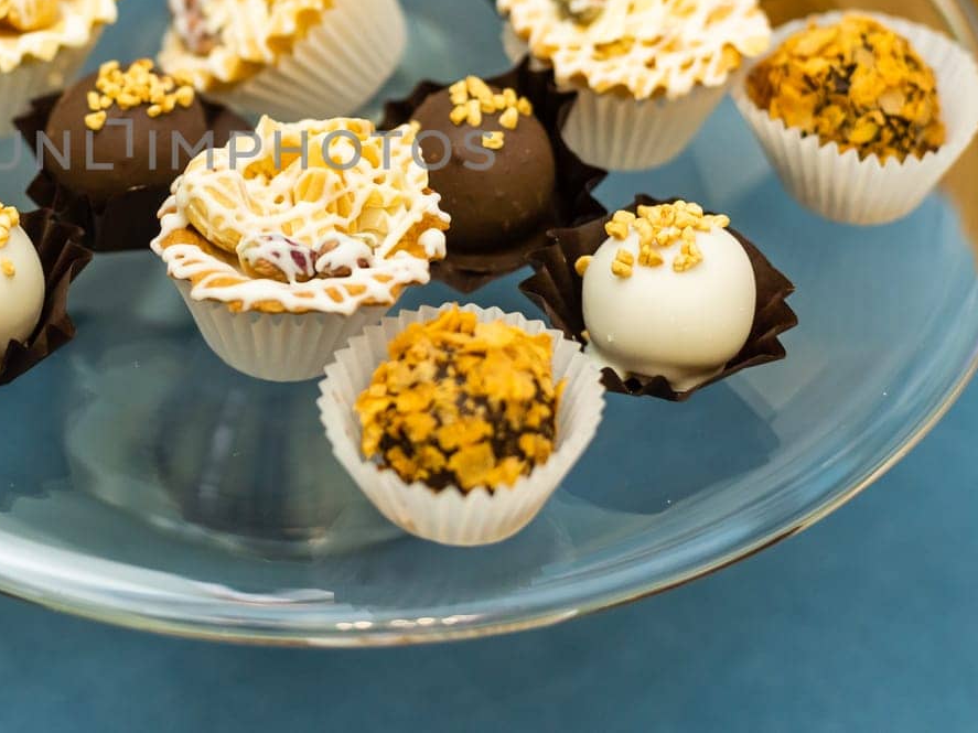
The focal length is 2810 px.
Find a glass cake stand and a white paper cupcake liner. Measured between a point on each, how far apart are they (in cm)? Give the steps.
Glass cake stand: at (243, 450), depth ~ 50.9 cm
White paper cupcake liner: at (454, 503), depth ~ 47.6 cm
Gap in the image plane ~ 3.6 cm
Depth gap = 50.9 - 47.6 = 3.3 cm
Total distance = sqrt(gap in the image plane**2 + depth gap**2) = sqrt(3.6**2 + 3.3**2) = 4.9 cm
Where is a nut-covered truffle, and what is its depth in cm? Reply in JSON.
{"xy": [853, 88], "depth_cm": 54.6}
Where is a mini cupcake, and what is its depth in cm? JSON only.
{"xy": [296, 239], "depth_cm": 51.1}
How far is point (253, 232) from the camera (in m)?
0.510
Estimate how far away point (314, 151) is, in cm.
52.4
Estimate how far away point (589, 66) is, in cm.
55.7
